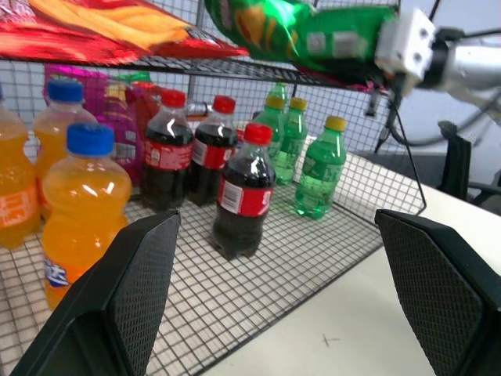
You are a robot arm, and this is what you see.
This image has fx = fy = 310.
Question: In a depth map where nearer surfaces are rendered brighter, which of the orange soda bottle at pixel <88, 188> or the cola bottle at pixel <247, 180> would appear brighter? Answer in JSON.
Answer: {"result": "the orange soda bottle"}

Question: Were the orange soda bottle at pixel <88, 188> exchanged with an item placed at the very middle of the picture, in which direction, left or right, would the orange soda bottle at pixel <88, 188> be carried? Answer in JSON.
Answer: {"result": "right"}

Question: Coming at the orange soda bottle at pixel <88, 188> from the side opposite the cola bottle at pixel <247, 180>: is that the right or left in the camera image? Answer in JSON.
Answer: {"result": "left"}

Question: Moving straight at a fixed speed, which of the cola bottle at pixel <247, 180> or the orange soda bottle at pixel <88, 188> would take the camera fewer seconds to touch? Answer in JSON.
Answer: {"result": "the orange soda bottle"}

